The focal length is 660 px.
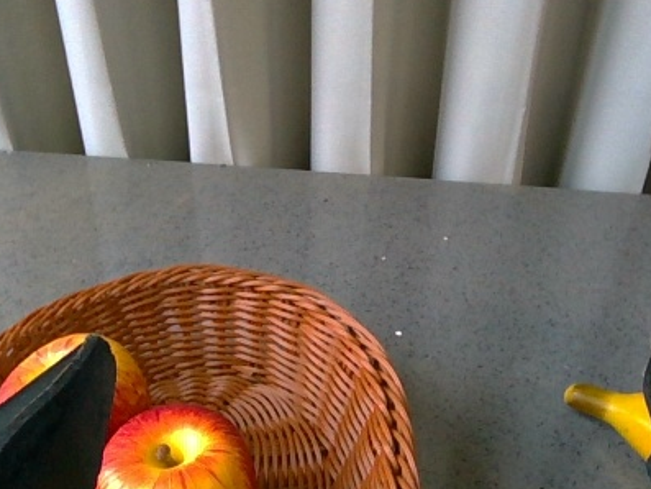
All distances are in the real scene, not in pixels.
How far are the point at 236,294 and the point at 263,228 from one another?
0.637 feet

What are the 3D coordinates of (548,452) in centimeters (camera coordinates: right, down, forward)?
(13.1, 12.2, 39.1)

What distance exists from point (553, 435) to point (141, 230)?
0.378 metres

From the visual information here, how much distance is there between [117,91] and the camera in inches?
25.55

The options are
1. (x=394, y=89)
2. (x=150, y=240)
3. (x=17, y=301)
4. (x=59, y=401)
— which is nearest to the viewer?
(x=59, y=401)

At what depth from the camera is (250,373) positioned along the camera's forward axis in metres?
0.412

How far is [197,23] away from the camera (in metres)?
0.583

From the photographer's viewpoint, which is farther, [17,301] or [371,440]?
[17,301]

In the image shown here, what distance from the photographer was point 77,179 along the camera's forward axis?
0.668 meters

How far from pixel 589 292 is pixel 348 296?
0.631 feet

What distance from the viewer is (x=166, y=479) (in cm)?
26.6

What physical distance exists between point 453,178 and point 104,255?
0.353 m

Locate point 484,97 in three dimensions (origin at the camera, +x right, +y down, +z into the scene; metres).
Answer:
(0.150, -0.139, 0.614)

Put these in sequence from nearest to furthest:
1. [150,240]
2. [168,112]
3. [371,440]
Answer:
[371,440] → [150,240] → [168,112]

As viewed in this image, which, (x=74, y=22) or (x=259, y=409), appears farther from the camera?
(x=74, y=22)

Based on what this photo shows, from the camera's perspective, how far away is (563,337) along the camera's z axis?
0.477 m

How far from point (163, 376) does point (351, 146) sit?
32.8 cm

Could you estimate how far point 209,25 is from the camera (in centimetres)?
57.7

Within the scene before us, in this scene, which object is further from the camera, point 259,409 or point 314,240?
point 314,240

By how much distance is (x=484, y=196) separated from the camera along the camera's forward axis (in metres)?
0.653

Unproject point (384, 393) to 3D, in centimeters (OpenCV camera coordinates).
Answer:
(2.9, 7.2, 32.3)

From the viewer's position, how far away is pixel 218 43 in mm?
585

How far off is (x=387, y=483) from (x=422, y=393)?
0.149 m
